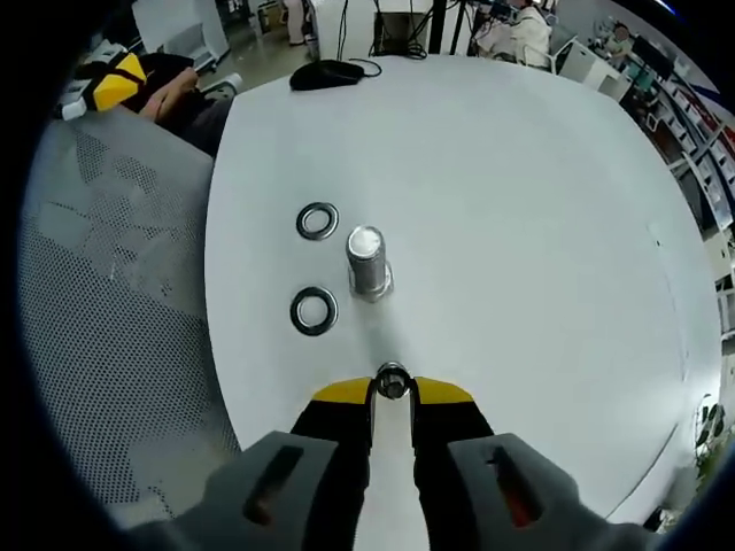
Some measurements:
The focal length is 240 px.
depth reading for the washer seen at (x=393, y=382) ... 127 millimetres
the threaded stud seen at (x=368, y=262) depth ... 113 millimetres
the white bench seen at (x=517, y=207) distance to camera ... 200 millimetres
farther object (pixel (x=245, y=348) | pixel (x=502, y=94)) ... Pixel (x=502, y=94)
pixel (x=386, y=222) depth ... 192 millimetres
true distance the threaded stud seen at (x=368, y=262) to the washer seen at (x=393, y=382) ... 70 millimetres
pixel (x=542, y=249) depth ... 186 millimetres
